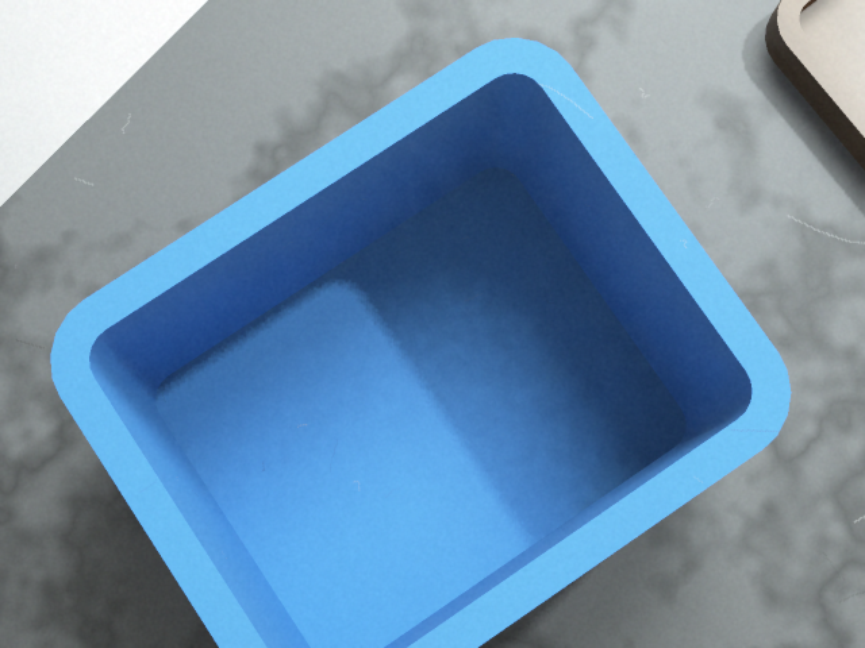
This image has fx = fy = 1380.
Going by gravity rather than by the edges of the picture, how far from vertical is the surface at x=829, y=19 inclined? approx. 90 deg
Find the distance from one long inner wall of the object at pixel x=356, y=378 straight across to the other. approx. 9.6cm
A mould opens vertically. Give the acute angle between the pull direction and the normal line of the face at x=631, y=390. approx. 0 deg
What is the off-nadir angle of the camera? approx. 10 deg
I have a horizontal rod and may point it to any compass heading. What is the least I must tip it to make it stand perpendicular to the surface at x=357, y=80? approx. 90 deg
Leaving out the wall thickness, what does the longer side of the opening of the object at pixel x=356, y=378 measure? approx. 12.2cm
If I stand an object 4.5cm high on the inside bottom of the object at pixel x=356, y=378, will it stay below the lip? yes
